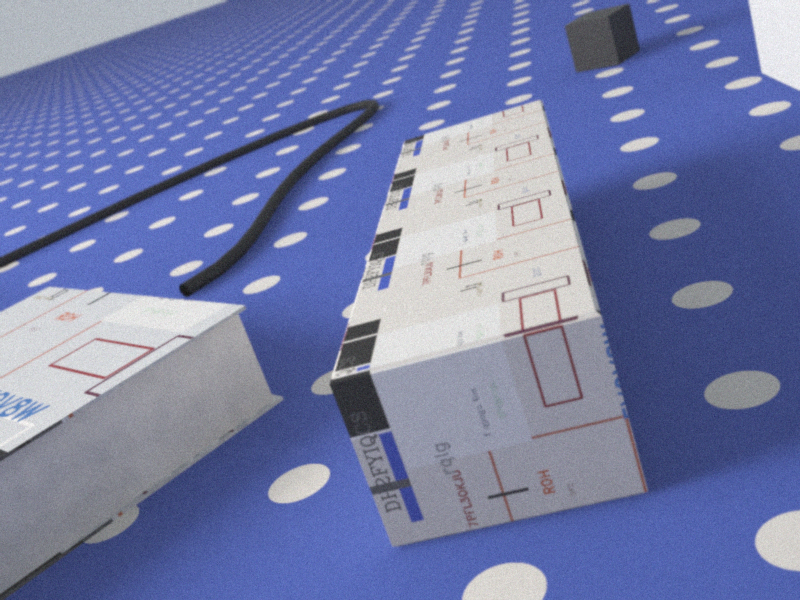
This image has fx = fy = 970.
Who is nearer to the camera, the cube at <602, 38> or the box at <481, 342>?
the box
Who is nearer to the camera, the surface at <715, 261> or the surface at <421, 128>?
the surface at <715, 261>
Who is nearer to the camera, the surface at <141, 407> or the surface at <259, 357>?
the surface at <141, 407>
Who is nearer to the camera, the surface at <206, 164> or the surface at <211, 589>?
the surface at <211, 589>
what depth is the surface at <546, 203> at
0.229 meters
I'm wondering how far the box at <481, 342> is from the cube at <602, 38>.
0.398 meters
